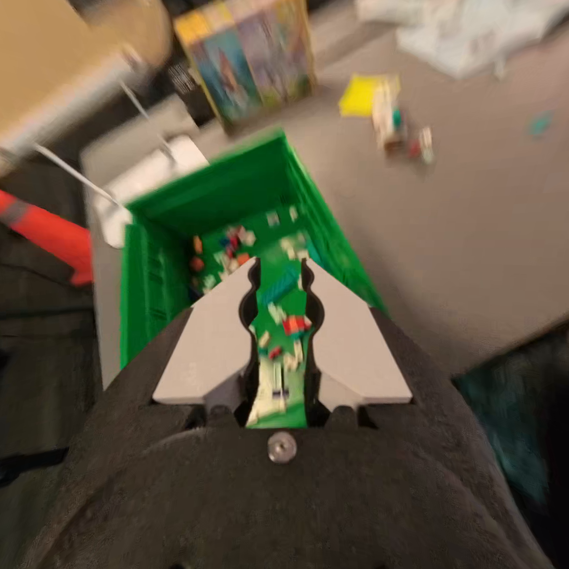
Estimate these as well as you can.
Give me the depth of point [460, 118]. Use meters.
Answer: 0.34 m.
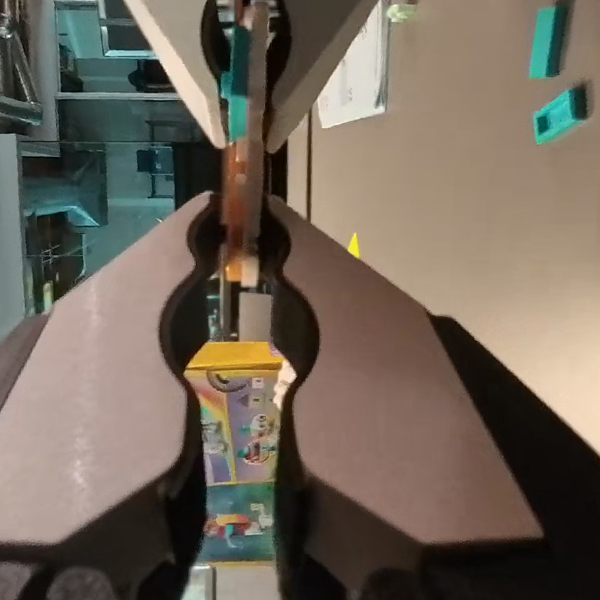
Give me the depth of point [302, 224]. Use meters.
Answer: 0.12 m.
